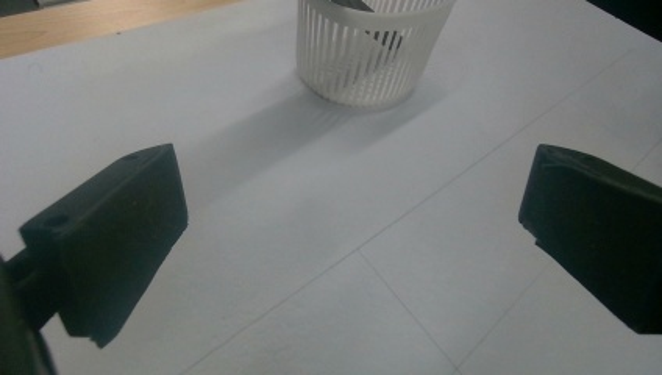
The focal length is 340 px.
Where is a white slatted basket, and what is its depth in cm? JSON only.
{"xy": [364, 50], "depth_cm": 25.3}
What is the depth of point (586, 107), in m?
0.361
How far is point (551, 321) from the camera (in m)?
0.225
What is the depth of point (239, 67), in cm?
31.8
